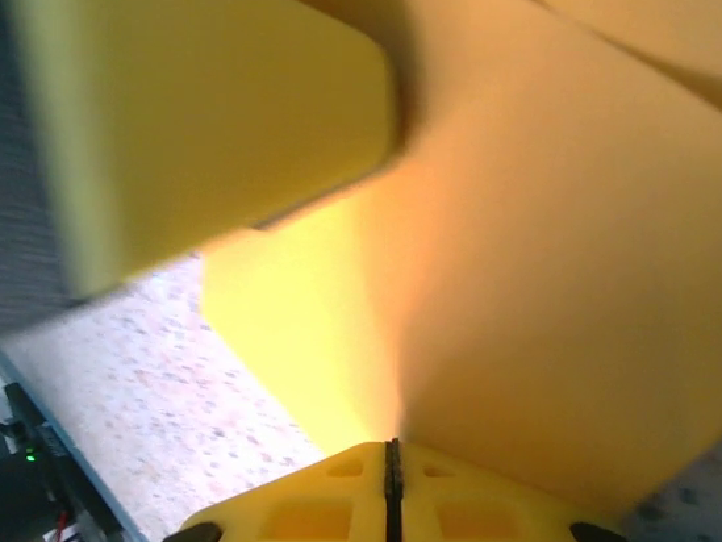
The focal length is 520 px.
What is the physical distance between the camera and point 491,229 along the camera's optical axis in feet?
0.218

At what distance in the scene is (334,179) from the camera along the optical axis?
0.200 feet

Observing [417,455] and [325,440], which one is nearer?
[417,455]

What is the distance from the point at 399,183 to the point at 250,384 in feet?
0.250

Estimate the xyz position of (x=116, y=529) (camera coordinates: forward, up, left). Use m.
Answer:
(0.314, -0.157, 0.148)

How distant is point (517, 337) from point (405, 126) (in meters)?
0.033

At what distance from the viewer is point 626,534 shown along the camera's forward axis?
6.5 centimetres

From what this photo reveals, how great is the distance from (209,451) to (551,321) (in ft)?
0.446

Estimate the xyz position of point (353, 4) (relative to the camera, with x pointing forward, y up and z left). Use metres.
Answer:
(0.071, 0.037, 0.001)

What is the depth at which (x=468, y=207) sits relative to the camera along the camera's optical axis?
0.068 meters

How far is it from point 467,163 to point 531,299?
1.9cm

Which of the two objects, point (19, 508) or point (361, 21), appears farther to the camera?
point (19, 508)

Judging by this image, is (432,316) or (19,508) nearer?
(432,316)

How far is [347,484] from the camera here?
0.072 meters

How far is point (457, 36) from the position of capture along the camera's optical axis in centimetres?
6.1

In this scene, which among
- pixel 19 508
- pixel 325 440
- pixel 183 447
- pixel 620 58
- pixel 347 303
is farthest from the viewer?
pixel 19 508

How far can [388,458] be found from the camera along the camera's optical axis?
3.17 inches

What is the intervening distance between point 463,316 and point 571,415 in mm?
20

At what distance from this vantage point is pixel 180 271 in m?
0.139

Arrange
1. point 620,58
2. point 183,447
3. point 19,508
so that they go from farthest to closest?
point 19,508 → point 183,447 → point 620,58

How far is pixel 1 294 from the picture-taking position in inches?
1.87

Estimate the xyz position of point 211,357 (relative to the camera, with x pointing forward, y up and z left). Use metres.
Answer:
(0.142, -0.023, 0.041)
